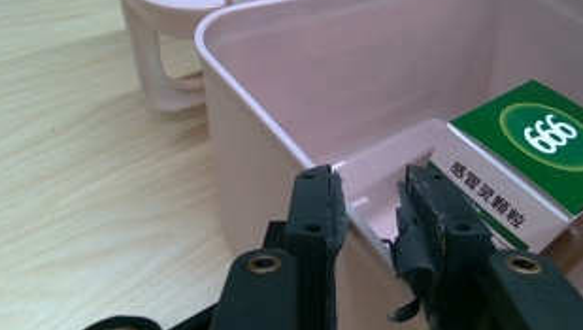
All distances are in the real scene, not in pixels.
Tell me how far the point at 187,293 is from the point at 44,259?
7.8 centimetres

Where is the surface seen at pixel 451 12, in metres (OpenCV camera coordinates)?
(0.100, -0.096, 0.250)

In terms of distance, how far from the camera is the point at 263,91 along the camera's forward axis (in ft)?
0.676

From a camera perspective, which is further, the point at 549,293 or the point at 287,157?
the point at 287,157

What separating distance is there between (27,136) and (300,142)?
0.179 m

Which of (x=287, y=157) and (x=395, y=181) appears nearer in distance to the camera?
(x=287, y=157)

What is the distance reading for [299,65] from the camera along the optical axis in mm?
210

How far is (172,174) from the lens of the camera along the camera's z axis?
0.272 metres

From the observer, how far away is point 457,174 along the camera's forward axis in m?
0.217

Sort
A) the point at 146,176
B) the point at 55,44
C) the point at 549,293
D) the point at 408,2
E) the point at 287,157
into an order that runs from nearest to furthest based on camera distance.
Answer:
the point at 549,293 → the point at 287,157 → the point at 408,2 → the point at 146,176 → the point at 55,44

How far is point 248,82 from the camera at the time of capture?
0.642 feet

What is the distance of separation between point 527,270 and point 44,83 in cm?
34.5

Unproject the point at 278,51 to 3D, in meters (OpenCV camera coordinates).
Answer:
(-0.006, -0.053, 0.197)

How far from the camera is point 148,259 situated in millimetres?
230

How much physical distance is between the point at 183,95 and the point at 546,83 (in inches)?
9.58

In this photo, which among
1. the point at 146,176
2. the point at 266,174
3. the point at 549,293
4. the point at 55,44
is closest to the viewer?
the point at 549,293

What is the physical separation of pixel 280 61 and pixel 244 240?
9.0 cm

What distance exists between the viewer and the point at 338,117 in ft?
0.853

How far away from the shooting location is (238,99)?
0.415 feet

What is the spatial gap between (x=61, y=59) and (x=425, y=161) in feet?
0.957

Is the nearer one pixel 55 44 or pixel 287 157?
pixel 287 157

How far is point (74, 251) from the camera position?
0.757 ft

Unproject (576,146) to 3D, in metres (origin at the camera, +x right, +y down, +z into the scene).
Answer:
(0.151, -0.010, 0.202)
